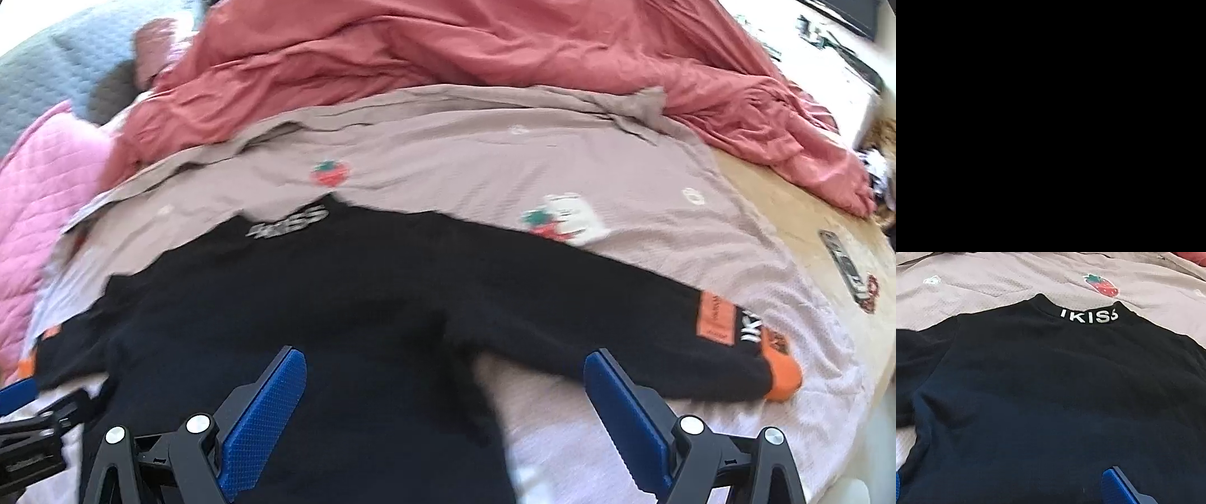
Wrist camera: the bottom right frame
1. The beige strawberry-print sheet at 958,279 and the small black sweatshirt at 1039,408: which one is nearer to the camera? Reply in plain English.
It's the small black sweatshirt.
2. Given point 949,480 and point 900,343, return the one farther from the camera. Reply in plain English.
The farther one is point 900,343.
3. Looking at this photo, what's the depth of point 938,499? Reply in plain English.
Somewhere near 17.4cm.
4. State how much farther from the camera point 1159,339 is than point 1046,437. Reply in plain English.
Roughly 12.2cm.
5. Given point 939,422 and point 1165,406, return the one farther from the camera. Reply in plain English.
Point 1165,406 is further away.
